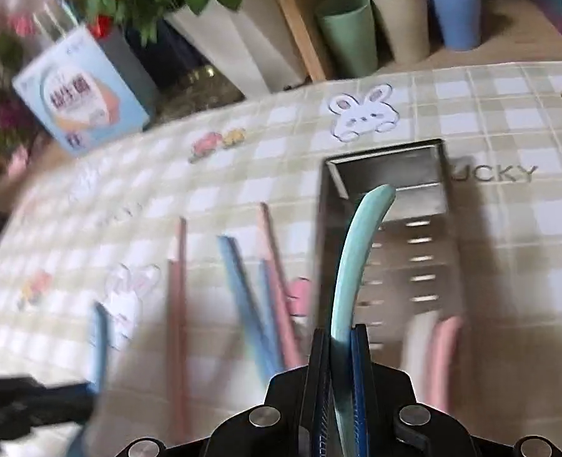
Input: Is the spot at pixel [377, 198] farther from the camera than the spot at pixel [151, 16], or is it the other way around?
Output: The spot at pixel [151, 16].
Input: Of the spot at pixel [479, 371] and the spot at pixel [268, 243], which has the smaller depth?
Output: The spot at pixel [479, 371].
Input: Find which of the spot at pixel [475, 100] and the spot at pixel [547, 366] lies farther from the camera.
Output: The spot at pixel [475, 100].
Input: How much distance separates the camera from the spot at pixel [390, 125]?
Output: 363 millimetres.
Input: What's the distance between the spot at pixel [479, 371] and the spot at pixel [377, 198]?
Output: 140 millimetres.
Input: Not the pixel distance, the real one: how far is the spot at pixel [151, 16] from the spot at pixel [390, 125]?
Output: 323 millimetres.
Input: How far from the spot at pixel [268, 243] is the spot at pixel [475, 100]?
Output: 249 millimetres.
